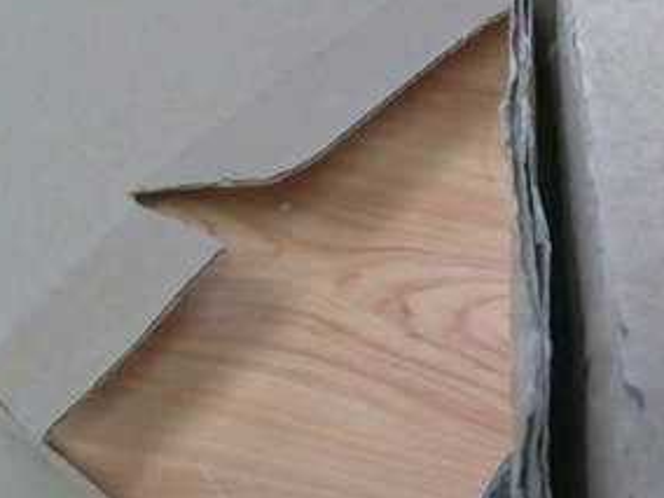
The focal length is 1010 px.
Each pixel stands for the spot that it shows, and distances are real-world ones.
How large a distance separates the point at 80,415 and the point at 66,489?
0.022 m

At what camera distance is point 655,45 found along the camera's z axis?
60 millimetres

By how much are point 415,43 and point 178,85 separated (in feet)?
0.230

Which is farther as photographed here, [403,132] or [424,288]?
[403,132]

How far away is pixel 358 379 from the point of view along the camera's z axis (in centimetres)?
25.3

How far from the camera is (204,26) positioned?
31.6cm

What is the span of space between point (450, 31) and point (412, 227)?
0.170ft

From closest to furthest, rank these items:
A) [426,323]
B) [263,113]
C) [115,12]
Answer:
1. [426,323]
2. [263,113]
3. [115,12]

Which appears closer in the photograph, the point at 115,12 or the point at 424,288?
the point at 424,288

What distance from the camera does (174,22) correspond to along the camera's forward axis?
318 mm

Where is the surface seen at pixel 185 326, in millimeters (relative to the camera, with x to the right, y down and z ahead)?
(-35, 20, 266)

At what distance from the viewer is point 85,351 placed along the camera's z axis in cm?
23.0

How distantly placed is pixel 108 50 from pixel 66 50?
0.037ft

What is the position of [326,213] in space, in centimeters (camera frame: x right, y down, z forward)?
(0.0, -0.9, 28.1)

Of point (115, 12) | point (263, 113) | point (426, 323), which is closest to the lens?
point (426, 323)

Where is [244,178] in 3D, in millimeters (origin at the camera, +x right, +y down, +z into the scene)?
(-19, -16, 248)

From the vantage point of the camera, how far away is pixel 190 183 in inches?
10.52

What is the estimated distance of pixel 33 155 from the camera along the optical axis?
0.969 feet

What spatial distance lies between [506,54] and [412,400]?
0.116m

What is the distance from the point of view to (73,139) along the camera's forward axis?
297 mm

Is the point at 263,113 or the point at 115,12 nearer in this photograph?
the point at 263,113

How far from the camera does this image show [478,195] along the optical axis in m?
0.280

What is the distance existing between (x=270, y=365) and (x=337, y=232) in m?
0.042
